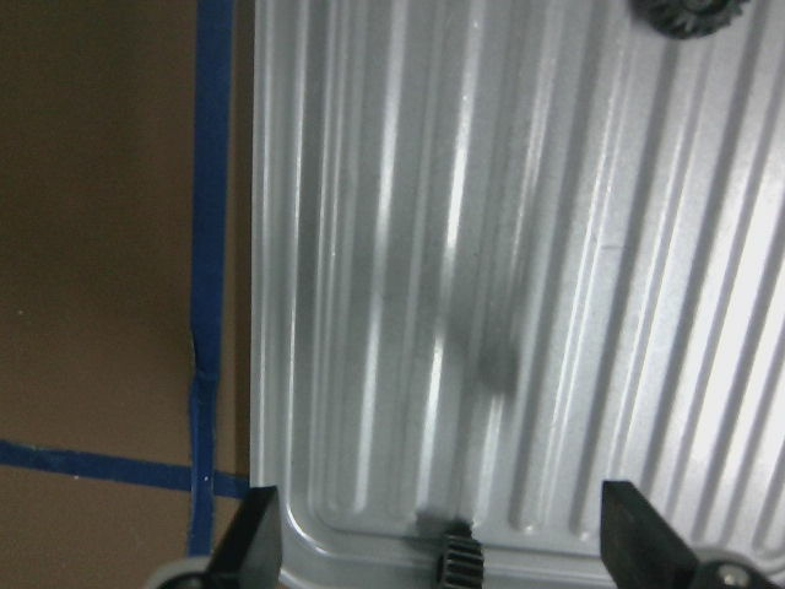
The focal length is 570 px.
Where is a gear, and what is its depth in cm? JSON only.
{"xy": [461, 565], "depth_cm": 19.0}
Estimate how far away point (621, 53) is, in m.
0.151
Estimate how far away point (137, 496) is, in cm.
20.2
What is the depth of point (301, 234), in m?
0.170
